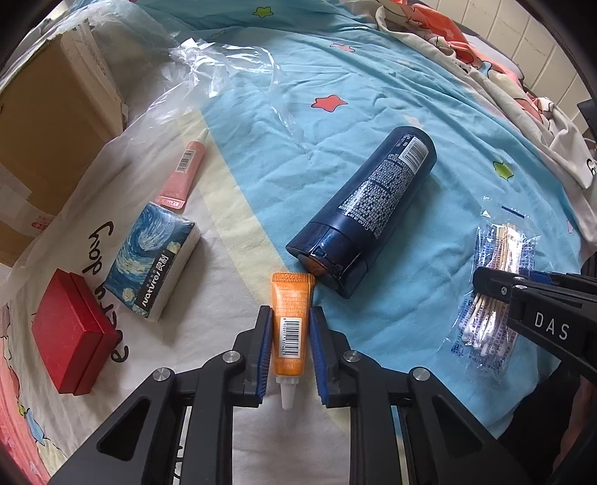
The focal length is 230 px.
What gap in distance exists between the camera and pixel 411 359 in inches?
4.45

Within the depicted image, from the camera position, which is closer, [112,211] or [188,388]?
[188,388]

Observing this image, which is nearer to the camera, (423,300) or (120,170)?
(423,300)

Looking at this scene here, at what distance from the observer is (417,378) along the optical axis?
0.199 feet

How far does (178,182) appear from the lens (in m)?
0.148

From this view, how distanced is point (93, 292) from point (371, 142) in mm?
252

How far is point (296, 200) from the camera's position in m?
0.146

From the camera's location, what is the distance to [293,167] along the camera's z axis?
0.155 meters

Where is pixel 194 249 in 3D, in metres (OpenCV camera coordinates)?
(-0.060, -0.004, 0.137)

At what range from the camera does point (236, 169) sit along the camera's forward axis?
6.16 inches

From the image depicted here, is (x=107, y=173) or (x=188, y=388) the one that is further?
(x=107, y=173)

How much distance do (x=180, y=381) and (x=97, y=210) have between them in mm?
179

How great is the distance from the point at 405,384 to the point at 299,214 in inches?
4.39

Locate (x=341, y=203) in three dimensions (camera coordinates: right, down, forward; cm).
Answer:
(2.7, -2.7, 11.6)

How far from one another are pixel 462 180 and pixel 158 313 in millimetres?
247

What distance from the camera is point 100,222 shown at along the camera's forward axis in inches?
5.75

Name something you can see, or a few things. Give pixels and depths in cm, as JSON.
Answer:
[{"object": "orange tube", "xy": [290, 328], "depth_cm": 11.2}, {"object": "navy bottle", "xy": [368, 209], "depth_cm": 11.1}]

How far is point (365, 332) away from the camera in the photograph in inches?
4.71
